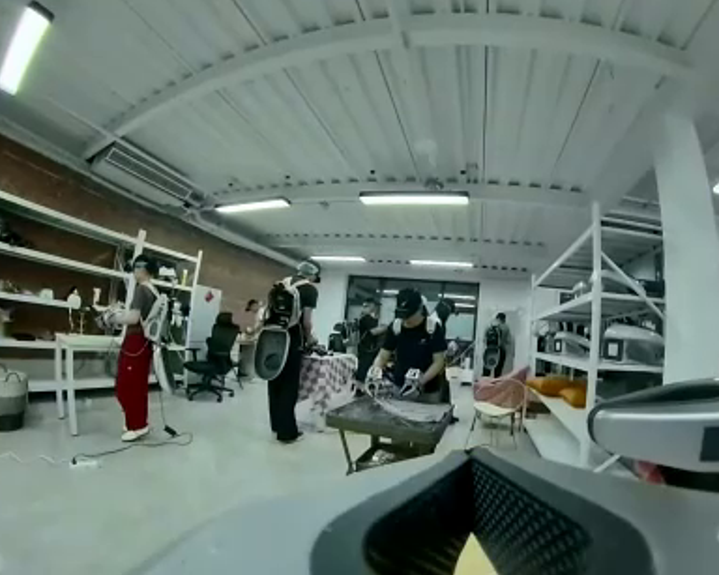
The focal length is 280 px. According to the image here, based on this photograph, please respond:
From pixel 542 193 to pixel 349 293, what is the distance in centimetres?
403.3

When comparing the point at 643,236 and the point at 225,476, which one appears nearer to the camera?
the point at 643,236

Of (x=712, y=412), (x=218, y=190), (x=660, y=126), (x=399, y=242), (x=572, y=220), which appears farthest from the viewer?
(x=399, y=242)

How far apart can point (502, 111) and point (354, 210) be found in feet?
9.11

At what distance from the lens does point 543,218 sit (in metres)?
3.27

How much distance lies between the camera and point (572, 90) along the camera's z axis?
140.6cm

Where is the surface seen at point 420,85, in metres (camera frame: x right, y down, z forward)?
(0.345, -1.509, 1.870)

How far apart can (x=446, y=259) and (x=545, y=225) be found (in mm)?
1863

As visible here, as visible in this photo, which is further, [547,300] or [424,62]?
[547,300]

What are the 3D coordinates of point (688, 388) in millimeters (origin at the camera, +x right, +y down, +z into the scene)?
(189, 60, 86)

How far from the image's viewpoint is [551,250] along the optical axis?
4.24 m

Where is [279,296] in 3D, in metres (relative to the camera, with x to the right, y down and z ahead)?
(-0.756, 0.083, 2.806)

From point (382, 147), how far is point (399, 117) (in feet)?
1.61

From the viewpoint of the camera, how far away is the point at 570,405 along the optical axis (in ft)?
5.51

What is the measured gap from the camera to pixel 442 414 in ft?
4.90

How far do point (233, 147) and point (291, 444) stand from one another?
310.2 cm

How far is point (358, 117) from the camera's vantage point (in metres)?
2.38

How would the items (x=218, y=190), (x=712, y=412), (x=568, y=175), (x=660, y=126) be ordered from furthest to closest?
(x=218, y=190) → (x=568, y=175) → (x=660, y=126) → (x=712, y=412)

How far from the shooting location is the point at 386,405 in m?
1.64

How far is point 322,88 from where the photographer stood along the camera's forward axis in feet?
6.95

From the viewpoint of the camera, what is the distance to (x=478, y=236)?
175.58 inches

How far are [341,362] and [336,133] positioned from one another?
238.9 cm

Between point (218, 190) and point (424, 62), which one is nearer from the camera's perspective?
point (424, 62)
